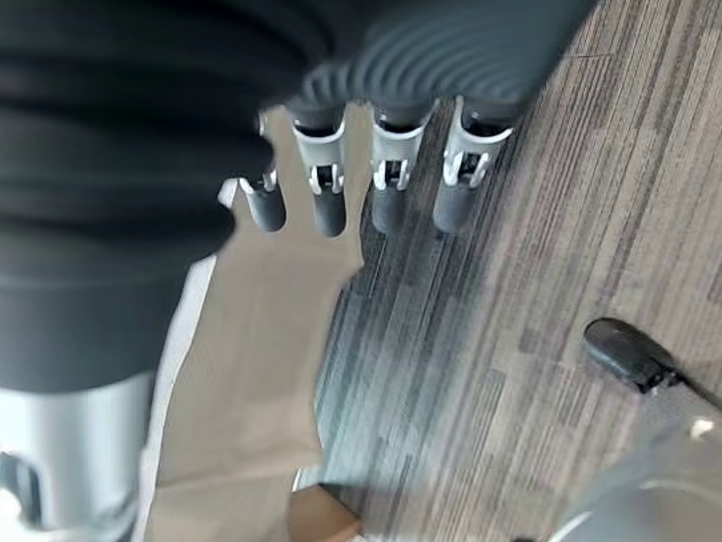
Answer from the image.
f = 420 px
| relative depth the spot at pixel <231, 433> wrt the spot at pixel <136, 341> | 15.6 inches |
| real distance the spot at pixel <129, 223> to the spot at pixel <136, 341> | 1.1 inches |
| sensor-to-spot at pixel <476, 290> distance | 28.2 inches |
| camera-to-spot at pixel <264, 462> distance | 20.3 inches |
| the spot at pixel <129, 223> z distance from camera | 2.7 inches |
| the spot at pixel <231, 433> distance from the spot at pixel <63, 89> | 19.3 inches |
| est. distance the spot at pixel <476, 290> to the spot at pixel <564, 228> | 6.2 inches |
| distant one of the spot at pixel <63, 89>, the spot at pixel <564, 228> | the spot at pixel <564, 228> |
